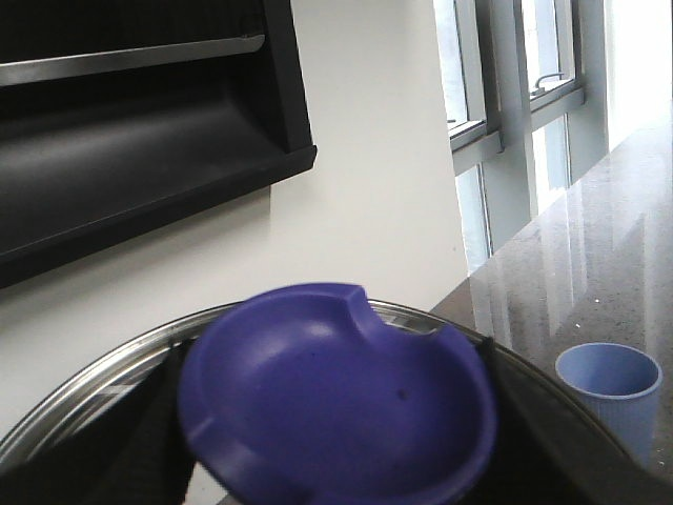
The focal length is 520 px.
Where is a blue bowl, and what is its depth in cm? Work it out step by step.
Location: (313, 404)
Endpoints: (179, 394), (492, 394)
Size in pixels = 492 - 179 = 313 px
Actual size ≈ 5.3 cm
Distance from the camera = focal length · actual size / size in pixels = 520 · 5.3 / 313 = 8.8 cm
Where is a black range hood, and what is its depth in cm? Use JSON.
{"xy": [150, 110], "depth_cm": 42.9}
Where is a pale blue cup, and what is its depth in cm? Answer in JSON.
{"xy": [615, 379], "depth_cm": 48.1}
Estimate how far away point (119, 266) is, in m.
0.439
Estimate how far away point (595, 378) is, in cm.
48.7
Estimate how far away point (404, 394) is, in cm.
9.4
